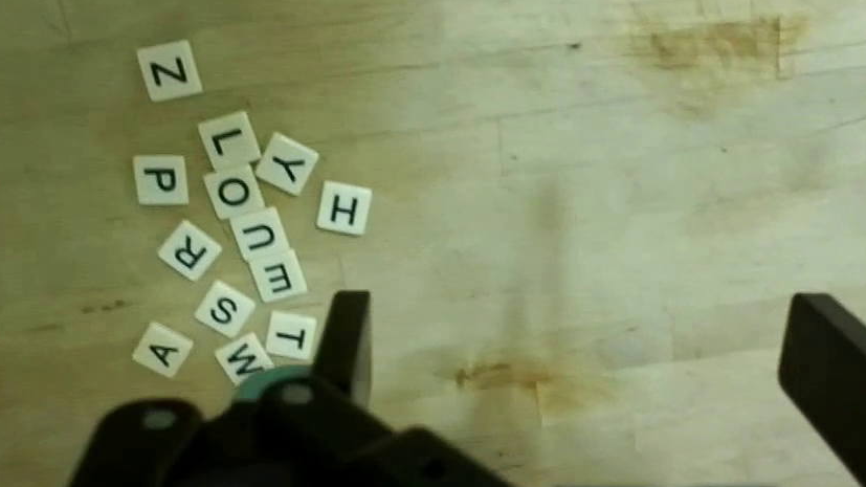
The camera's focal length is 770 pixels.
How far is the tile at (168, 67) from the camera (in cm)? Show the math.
Physical size: about 1.9 cm
Edges: (163, 44), (175, 98)
Size in the image = sqrt((175 - 163)^2 + (98 - 44)^2) = 55 px
Depth = focal length * physical size / size in the image = 770 * 1.9 / 55 = 26.6 cm
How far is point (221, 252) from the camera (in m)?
0.30
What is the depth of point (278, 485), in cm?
11.4
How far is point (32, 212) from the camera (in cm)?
29.4
